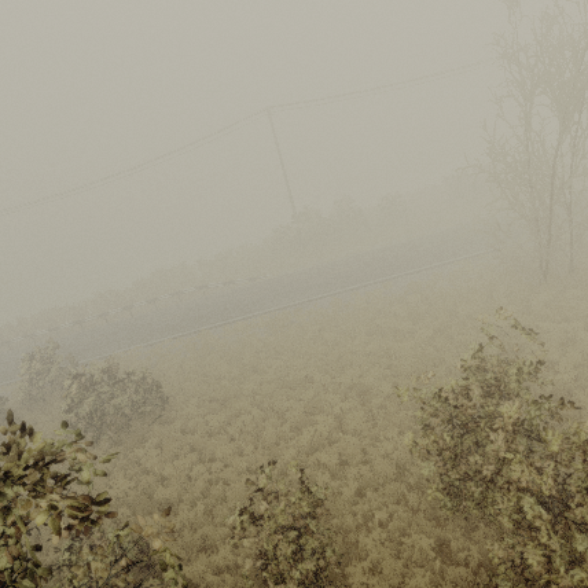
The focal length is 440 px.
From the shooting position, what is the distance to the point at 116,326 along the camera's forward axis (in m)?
31.0

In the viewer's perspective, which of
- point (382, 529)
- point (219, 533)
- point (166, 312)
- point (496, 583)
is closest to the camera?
point (496, 583)

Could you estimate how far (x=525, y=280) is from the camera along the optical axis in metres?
20.2

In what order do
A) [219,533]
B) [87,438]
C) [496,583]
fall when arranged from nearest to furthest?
1. [496,583]
2. [219,533]
3. [87,438]

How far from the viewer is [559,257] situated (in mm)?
21787

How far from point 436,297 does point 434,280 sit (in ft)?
10.6

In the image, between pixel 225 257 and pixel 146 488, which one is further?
pixel 225 257

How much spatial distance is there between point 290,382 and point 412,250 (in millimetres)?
15968

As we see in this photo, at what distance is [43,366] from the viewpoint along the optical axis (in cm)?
2061

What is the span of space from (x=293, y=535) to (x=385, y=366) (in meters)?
9.85

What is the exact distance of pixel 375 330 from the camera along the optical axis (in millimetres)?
19753

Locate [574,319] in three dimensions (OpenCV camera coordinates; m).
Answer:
(9.78, 0.90, 16.34)

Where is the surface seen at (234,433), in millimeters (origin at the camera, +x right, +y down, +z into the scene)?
(-2043, 4670, 14557)

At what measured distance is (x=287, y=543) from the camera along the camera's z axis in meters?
7.49

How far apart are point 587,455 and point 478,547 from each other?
4.35 meters

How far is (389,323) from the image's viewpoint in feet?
64.2

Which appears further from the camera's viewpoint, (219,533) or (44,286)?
(44,286)

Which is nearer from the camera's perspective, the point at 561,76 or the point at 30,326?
the point at 561,76

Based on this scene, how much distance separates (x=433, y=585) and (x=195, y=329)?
1963 centimetres

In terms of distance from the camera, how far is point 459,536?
9273 millimetres

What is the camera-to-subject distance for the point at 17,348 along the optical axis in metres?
33.1
